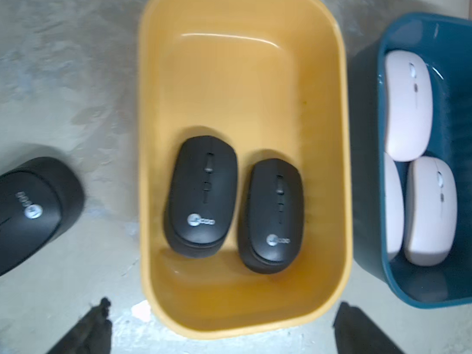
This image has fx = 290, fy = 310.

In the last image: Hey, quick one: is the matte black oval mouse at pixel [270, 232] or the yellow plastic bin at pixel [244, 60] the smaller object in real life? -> matte black oval mouse
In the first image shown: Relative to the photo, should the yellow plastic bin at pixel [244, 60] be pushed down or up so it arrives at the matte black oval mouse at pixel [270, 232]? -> down
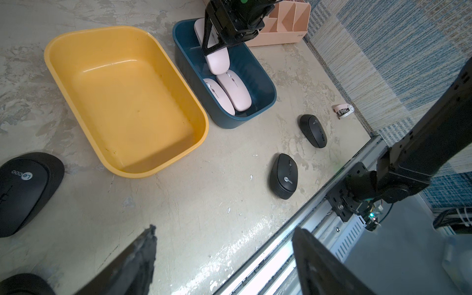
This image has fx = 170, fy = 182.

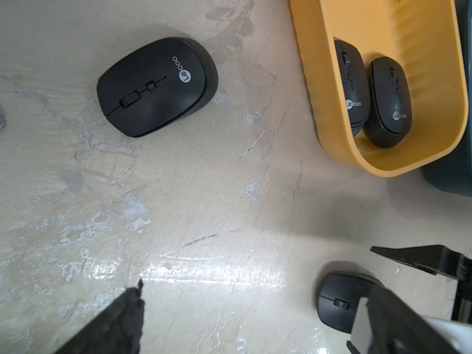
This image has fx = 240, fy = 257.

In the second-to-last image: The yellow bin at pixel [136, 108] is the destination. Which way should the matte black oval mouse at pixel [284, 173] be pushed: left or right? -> left
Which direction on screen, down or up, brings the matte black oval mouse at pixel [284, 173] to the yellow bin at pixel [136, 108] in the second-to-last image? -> up
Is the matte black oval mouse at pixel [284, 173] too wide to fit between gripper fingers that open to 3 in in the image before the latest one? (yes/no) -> No.
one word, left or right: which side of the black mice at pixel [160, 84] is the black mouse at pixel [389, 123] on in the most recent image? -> right
